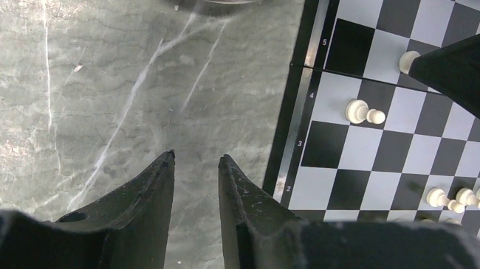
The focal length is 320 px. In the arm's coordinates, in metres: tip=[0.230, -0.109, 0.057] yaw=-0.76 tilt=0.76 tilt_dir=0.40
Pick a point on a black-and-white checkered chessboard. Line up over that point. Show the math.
Black-and-white checkered chessboard: pixel (367, 169)
Spot straight below the gripper: (170, 134)
Error right in the image: about 0.141 m
Error up in the image: about -0.033 m
Image right, in the arm's axes = (cos(yaw), sin(yaw)) = (cos(-0.76), sin(-0.76)) = (0.725, -0.689)
Image up, in the arm's axes = (-sin(yaw), cos(yaw)) = (0.689, 0.725)
Move = error right * image right + error up * image up = 0.141 * (0.725, -0.689) + (-0.033) * (0.689, 0.725) = (0.079, -0.121) m
Target = tip + move = (0.230, -0.109) + (0.079, -0.121) = (0.309, -0.230) m
Length of the move = sqrt(0.079^2 + (-0.121)^2) = 0.145 m
Already lined up (within 0.02 m)? 0.145 >= 0.02, so no
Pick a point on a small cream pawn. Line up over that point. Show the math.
Small cream pawn: pixel (467, 198)
Spot straight below the gripper: (170, 134)
Error right in the image: about 0.251 m
Error up in the image: about -0.069 m
Image right, in the arm's axes = (cos(yaw), sin(yaw)) = (cos(-0.76), sin(-0.76)) = (0.725, -0.689)
Image up, in the arm's axes = (-sin(yaw), cos(yaw)) = (0.689, 0.725)
Move = error right * image right + error up * image up = 0.251 * (0.725, -0.689) + (-0.069) * (0.689, 0.725) = (0.134, -0.223) m
Target = tip + move = (0.230, -0.109) + (0.134, -0.223) = (0.364, -0.332) m
Length of the move = sqrt(0.134^2 + (-0.223)^2) = 0.260 m
Already lined up (within 0.02 m)? 0.260 >= 0.02, so no
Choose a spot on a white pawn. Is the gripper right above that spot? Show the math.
White pawn: pixel (358, 112)
Spot straight below the gripper: (170, 134)
Error right in the image: about 0.118 m
Error up in the image: about 0.012 m
Image right, in the arm's axes = (cos(yaw), sin(yaw)) = (cos(-0.76), sin(-0.76)) = (0.725, -0.689)
Image up, in the arm's axes = (-sin(yaw), cos(yaw)) = (0.689, 0.725)
Move = error right * image right + error up * image up = 0.118 * (0.725, -0.689) + 0.012 * (0.689, 0.725) = (0.094, -0.073) m
Target = tip + move = (0.230, -0.109) + (0.094, -0.073) = (0.324, -0.182) m
Length of the move = sqrt(0.094^2 + (-0.073)^2) = 0.119 m
Lined up (within 0.02 m)? 0.119 >= 0.02, so no
